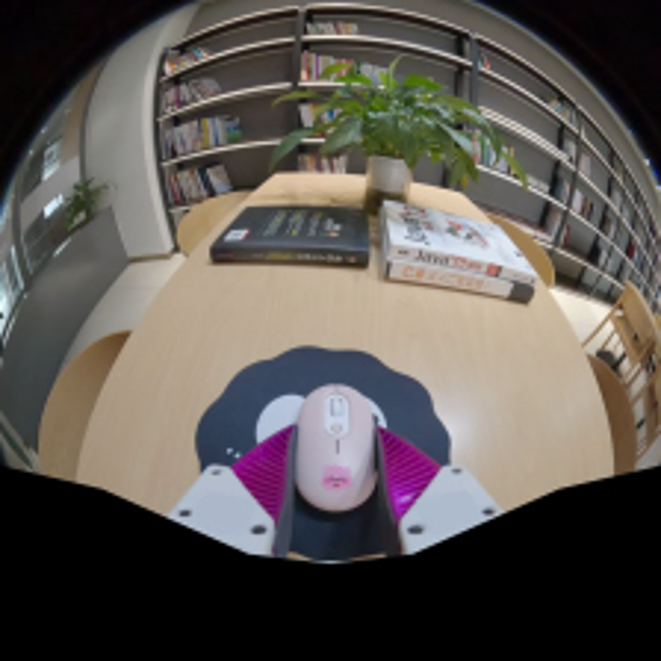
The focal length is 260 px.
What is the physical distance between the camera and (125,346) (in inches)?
10.03

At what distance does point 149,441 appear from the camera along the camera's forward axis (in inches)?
7.12

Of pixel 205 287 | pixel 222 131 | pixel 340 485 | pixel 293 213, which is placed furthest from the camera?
pixel 222 131

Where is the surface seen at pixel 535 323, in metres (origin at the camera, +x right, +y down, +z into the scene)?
(0.324, -0.010, 0.312)

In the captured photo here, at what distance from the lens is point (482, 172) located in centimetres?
151.0

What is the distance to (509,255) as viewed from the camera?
0.35m

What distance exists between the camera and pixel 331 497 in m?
0.14

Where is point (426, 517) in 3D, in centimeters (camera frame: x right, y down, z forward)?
(3.3, 6.5, 6.6)

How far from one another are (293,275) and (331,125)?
33.5 centimetres

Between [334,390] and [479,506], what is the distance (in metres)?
0.15

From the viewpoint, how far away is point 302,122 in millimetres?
1269

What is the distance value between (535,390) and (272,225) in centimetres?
45.9

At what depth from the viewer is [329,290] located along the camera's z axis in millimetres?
333

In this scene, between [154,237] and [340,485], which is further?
[154,237]

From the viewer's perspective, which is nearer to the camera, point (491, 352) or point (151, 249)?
point (491, 352)

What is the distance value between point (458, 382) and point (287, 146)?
48.5 cm

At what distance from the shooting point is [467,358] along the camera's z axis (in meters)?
0.26

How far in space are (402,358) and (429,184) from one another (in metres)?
1.94

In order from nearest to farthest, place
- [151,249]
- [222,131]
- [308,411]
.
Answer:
[308,411] → [222,131] → [151,249]

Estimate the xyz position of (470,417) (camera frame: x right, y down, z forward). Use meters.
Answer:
(0.135, 0.085, 0.214)

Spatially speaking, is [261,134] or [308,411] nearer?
[308,411]

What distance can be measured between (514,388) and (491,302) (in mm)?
152

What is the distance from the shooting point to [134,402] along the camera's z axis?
205 mm
